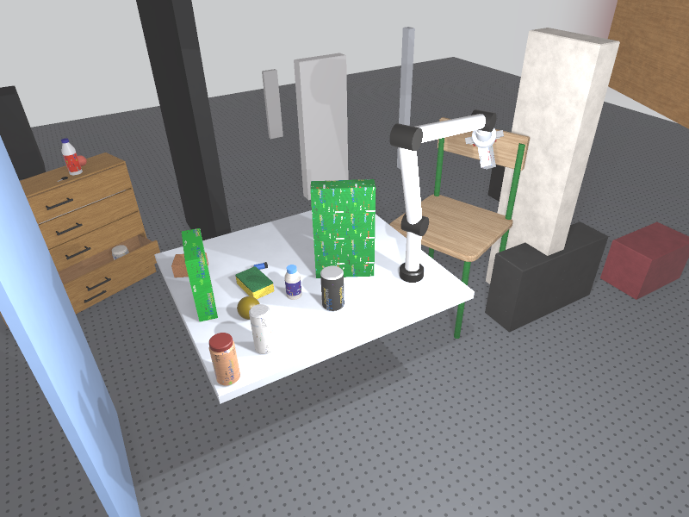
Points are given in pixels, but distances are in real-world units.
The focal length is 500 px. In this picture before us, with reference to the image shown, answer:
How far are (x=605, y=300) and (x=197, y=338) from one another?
206.8 centimetres

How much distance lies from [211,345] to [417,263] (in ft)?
2.247

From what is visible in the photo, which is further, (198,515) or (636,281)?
(636,281)

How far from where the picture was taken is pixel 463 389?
6.797 ft

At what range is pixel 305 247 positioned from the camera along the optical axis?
5.764 feet

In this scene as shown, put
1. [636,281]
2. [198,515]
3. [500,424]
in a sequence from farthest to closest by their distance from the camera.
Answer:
[636,281] > [500,424] > [198,515]

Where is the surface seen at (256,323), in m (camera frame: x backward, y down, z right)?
(-1.267, 0.164, -0.223)

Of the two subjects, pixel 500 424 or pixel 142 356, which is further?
pixel 142 356

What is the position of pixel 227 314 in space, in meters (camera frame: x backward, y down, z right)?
(-1.467, 0.165, -0.341)

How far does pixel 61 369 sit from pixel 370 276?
2.912 ft

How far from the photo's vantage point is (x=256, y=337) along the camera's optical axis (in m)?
1.297

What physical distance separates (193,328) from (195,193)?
4.530 feet

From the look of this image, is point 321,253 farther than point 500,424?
No

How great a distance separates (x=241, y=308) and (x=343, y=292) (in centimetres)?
29.2

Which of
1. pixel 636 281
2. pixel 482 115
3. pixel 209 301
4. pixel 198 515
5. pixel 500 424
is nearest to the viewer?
pixel 209 301

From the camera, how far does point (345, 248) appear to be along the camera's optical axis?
5.072 feet

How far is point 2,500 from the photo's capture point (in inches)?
67.47

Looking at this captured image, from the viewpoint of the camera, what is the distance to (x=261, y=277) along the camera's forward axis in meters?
1.556

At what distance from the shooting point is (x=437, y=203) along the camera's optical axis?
8.010 feet

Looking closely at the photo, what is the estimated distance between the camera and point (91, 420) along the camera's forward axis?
4.276ft

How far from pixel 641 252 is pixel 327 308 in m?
1.788

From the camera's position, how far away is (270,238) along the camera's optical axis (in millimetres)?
1813

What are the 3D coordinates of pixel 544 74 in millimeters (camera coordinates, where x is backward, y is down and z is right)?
(-1974, -724, 788)
